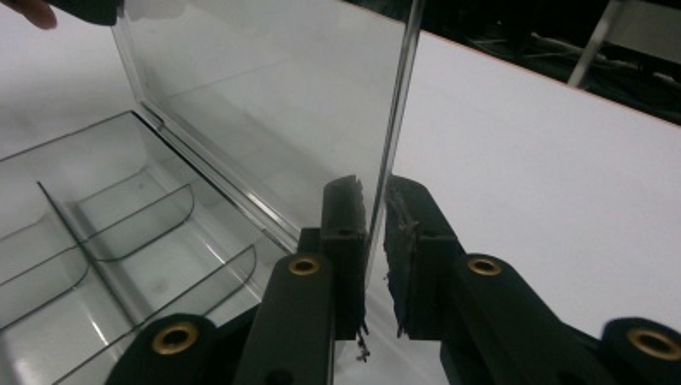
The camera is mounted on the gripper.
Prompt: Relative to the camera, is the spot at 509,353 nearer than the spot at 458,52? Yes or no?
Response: yes

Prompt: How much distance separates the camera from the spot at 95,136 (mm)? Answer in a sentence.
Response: The estimated depth of the spot at 95,136 from the camera is 210 mm.

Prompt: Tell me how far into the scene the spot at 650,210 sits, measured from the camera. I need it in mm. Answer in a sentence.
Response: The distance between the lens and the spot at 650,210 is 241 mm.

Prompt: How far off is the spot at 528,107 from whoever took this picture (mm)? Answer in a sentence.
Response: From where the picture was taken, the spot at 528,107 is about 326 mm away.

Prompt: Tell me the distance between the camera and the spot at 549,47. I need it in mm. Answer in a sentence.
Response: In this image, the depth of the spot at 549,47 is roughly 1528 mm.

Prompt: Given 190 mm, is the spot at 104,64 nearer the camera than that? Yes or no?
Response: no

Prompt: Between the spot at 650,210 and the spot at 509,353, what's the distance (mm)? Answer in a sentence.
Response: In the real scene, the spot at 650,210 and the spot at 509,353 are separated by 259 mm, point to point.

